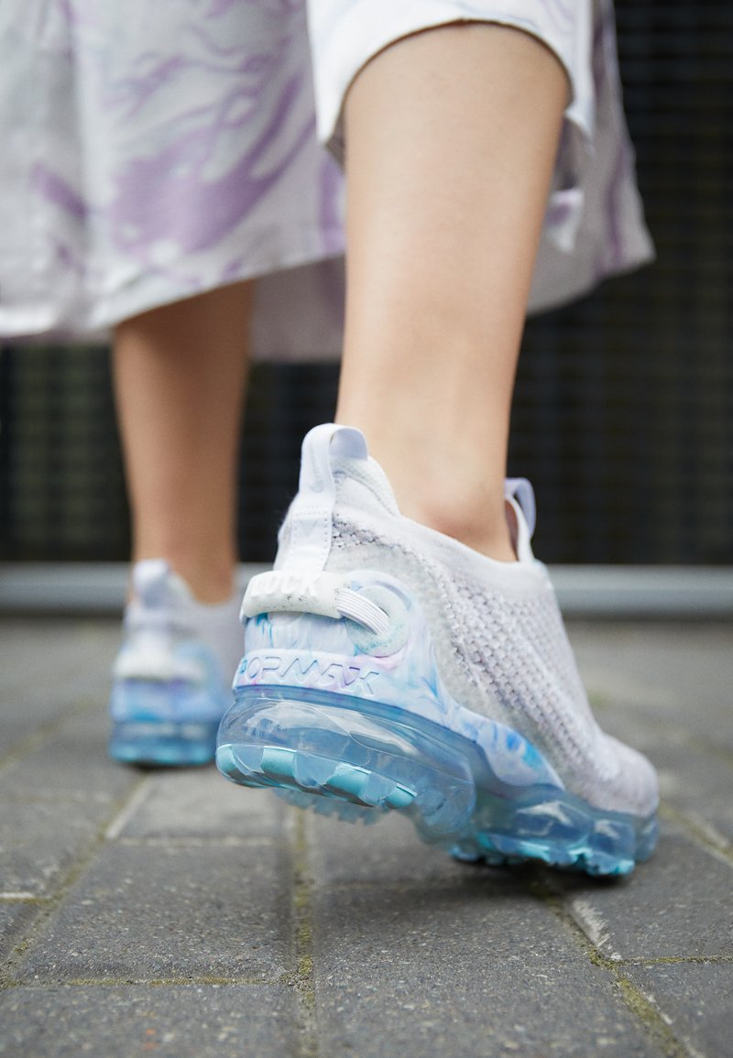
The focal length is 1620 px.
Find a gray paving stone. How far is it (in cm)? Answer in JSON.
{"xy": [171, 917], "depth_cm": 73.3}
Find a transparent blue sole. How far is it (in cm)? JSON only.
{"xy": [419, 782], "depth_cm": 69.5}
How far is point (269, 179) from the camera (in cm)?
106.6
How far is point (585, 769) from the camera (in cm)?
77.5
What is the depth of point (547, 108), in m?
0.767
